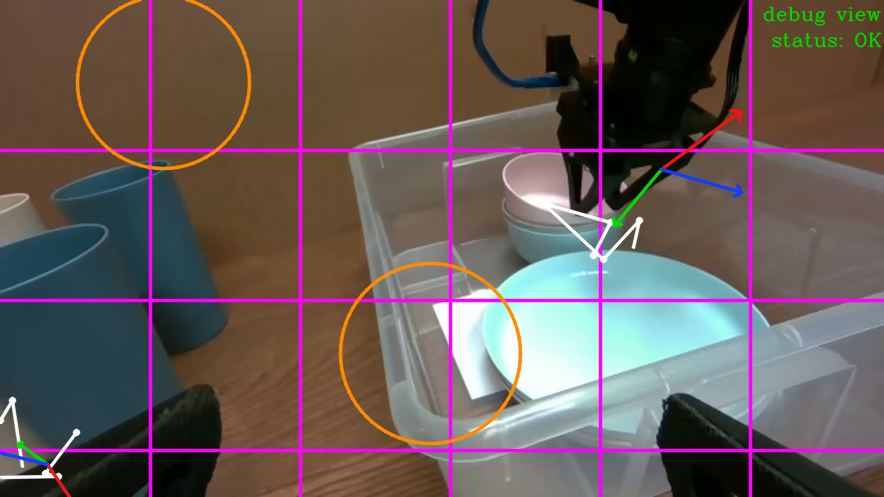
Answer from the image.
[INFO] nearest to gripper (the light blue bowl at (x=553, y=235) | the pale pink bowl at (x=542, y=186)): light blue bowl
